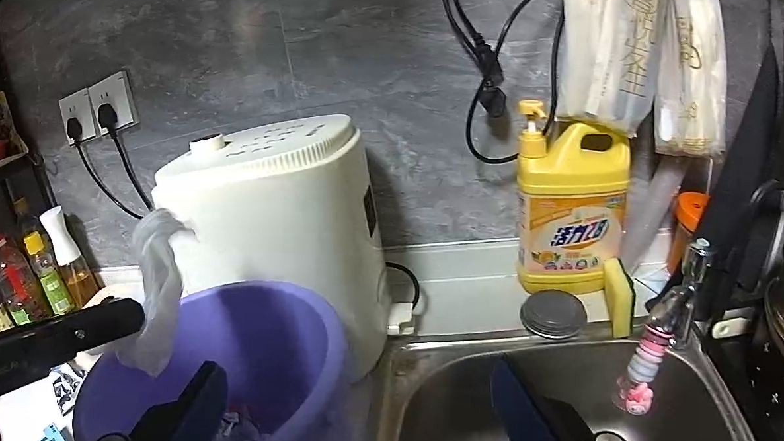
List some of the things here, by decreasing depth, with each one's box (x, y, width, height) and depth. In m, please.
- glass sauce bottle: [23, 231, 52, 84]; 0.617 m
- round gray lid: [520, 290, 67, 49]; 0.451 m
- yellow detergent bottle: [517, 100, 113, 194]; 0.418 m
- yellow sponge: [604, 258, 31, 81]; 0.393 m
- white kitchen appliance: [152, 115, 239, 264]; 0.323 m
- metal faucet: [674, 237, 39, 110]; 0.311 m

